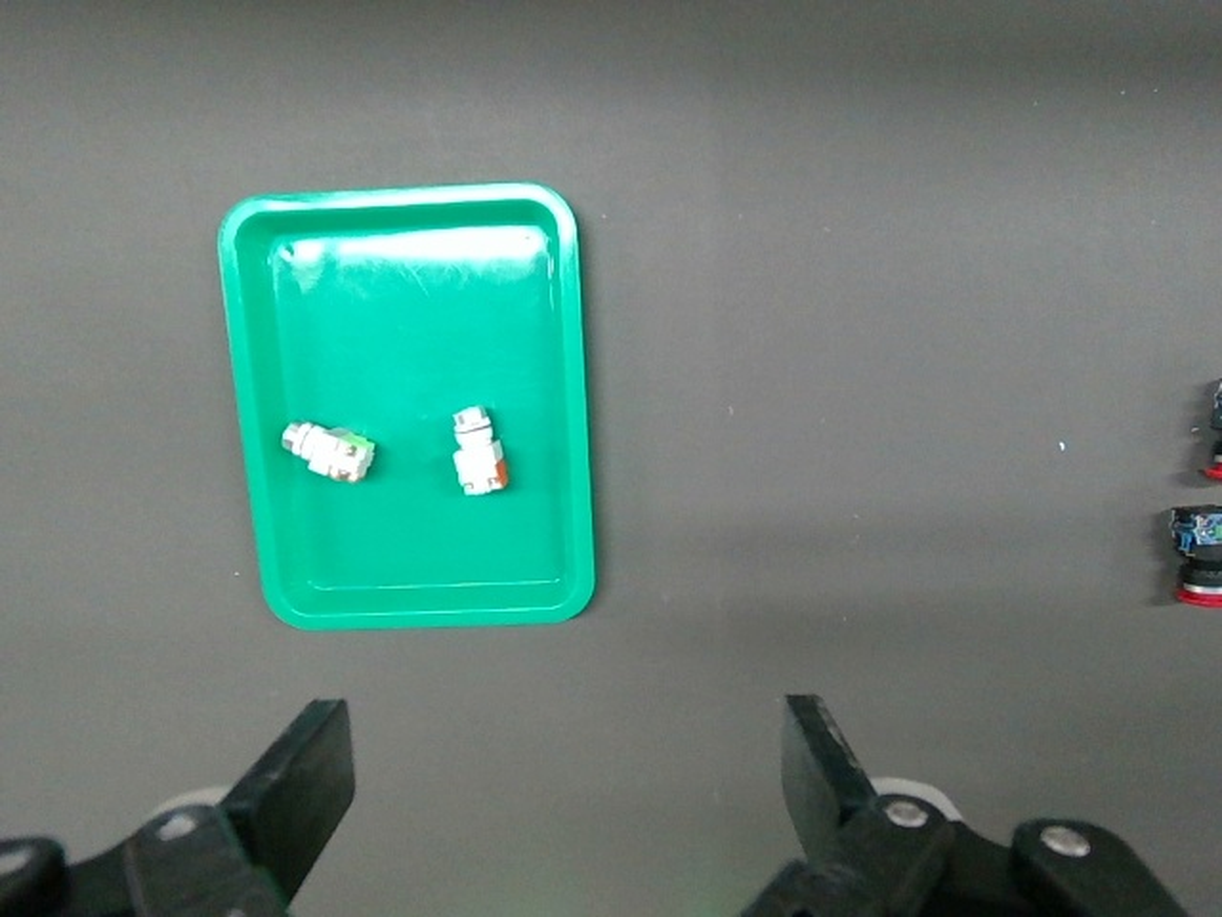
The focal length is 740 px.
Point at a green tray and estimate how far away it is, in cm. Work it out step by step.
Location: (388, 310)
Endpoints: (396, 189), (418, 626)
Size in pixels = √((418 - 396)² + (626 - 189)²) = 438 px
Actual size ≈ 33.2 cm
Depth = focal length × actual size / size in pixels = 740 × 33.2 / 438 = 56.1 cm
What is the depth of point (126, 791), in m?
0.65
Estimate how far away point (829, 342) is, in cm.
57.1
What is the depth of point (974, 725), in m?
0.62
